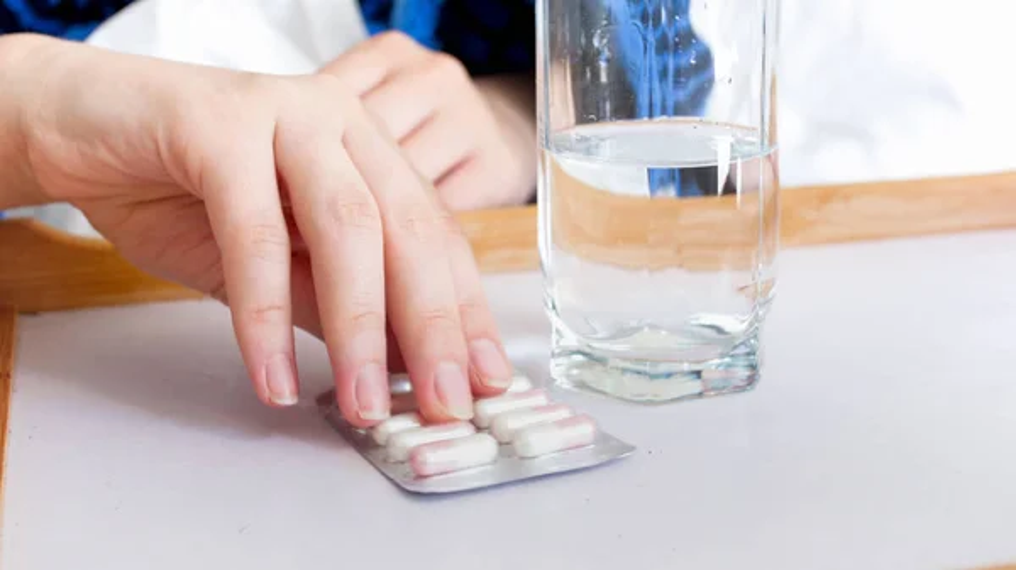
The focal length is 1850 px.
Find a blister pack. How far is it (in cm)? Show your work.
Location: (480, 442)
Edges: (347, 438), (629, 445)
Size in the image = sqrt((629 - 347)^2 + (445 - 438)^2) = 282 px
True size ≈ 7.3 cm
Depth = focal length * true size / size in the image = 1850 * 7.3 / 282 = 47.9 cm
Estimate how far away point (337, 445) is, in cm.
49.8
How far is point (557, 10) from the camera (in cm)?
51.9
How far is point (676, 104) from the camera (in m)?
0.515
